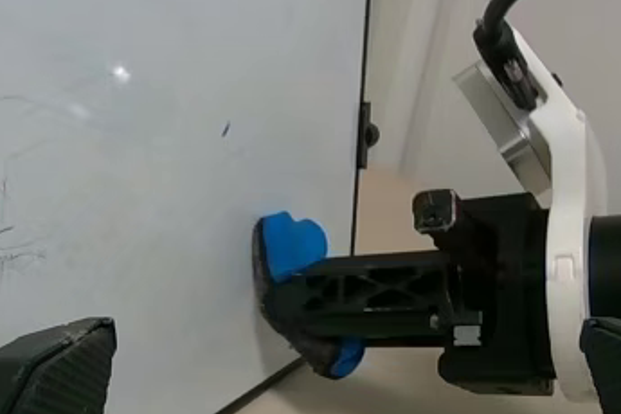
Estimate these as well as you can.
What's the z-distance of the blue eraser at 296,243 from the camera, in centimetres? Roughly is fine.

25 centimetres

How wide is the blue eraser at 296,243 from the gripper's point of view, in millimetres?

21 millimetres

